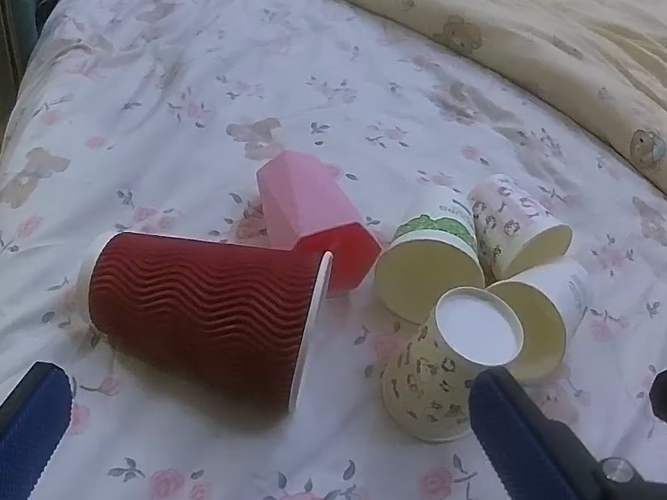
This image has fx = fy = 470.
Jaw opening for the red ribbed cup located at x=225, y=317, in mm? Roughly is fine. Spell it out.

Seventy-one millimetres.

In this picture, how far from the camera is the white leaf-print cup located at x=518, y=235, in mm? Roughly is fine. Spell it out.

Two hundred ninety-four millimetres.

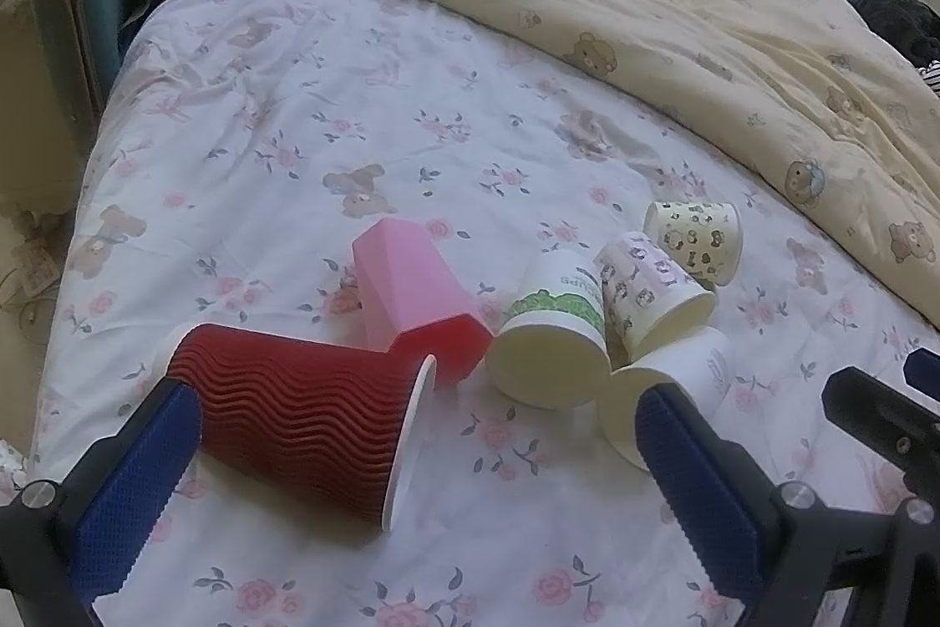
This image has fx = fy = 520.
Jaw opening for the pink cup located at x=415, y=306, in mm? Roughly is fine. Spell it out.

Fifty-eight millimetres.

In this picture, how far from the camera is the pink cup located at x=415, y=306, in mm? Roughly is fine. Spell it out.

Two hundred sixty-five millimetres.

